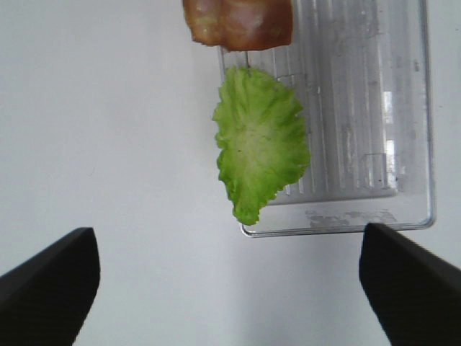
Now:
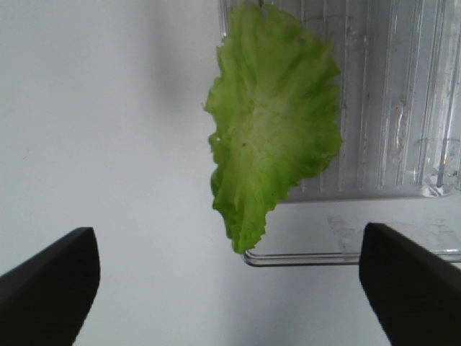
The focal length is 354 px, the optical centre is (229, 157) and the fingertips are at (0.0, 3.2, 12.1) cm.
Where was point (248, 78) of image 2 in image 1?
[241, 110]
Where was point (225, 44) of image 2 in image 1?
[223, 86]
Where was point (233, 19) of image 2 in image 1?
[228, 73]
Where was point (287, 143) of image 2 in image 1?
[271, 157]
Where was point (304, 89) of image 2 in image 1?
[280, 120]
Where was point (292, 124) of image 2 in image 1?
[274, 143]
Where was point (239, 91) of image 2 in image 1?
[234, 115]
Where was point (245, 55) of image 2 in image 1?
[238, 96]
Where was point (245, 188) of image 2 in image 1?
[241, 179]
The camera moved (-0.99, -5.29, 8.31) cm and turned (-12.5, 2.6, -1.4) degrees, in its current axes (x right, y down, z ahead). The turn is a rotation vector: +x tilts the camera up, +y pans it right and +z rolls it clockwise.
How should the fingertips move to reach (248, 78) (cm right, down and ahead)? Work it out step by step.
Match in image 1: (241, 110)
Lens distortion: small
With the camera's turn undone = (241, 110) rotated by (12.5, -2.6, 1.4) degrees = (227, 28)
Parallax in y = 28 - 78 = -50 px
Pixels from centre = 28 - 157 = -129 px
Depth = (focal length * move down - pixels from centre * move ahead) / parallax = (354 * (-5.29) - (-129) * 8.31) / (-50) = (-1872.66 - (-1071.99)) / (-50) = -800.67 / (-50) = 16.0 cm
Right of the camera = (x - centre x) * depth / focal length = (248 - 229) * 16.0 / 354 = 0.9 cm
Down from the camera = (y - centre y) * depth / focal length = (78 - 157) * 16.0 / 354 = -3.6 cm
Offset = (right, down, depth) - fingertips = (0.9, -3.6, 16.0) - (0.0, 3.2, 12.1) = (0.9, -6.8, 3.9) cm
Between the fingers? no
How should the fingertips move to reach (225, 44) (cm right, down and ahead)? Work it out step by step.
Match in image 1: (223, 86)
Lens distortion: small
With the camera's turn undone = (223, 86) rotated by (12.5, -2.6, 1.4) degrees = (209, 0)
Parallax in y = 0 - 44 = -44 px
Pixels from centre = 0 - 157 = -157 px
Depth = (focal length * move down - pixels from centre * move ahead) / parallax = (354 * (-5.29) - (-157) * 8.31) / (-44) = (-1872.66 - (-1304.67)) / (-44) = -567.99 / (-44) = 12.9 cm
Right of the camera = (x - centre x) * depth / focal length = (225 - 229) * 12.9 / 354 = -0.1 cm
Down from the camera = (y - centre y) * depth / focal length = (44 - 157) * 12.9 / 354 = -4.1 cm
Offset = (right, down, depth) - fingertips = (-0.1, -4.1, 12.9) - (0.0, 3.2, 12.1) = (-0.1, -7.3, 0.8) cm
Between the fingers? no
